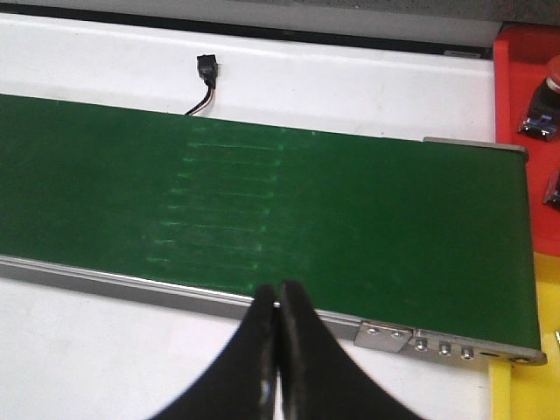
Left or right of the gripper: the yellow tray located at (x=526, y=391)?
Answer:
right
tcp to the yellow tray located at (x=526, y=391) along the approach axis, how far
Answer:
15.0 centimetres
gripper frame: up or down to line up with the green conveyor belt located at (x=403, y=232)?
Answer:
down
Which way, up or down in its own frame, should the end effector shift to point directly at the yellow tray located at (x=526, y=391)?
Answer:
down
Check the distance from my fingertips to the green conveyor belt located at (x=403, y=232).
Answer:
21.1 centimetres
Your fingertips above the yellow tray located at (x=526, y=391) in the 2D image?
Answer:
yes
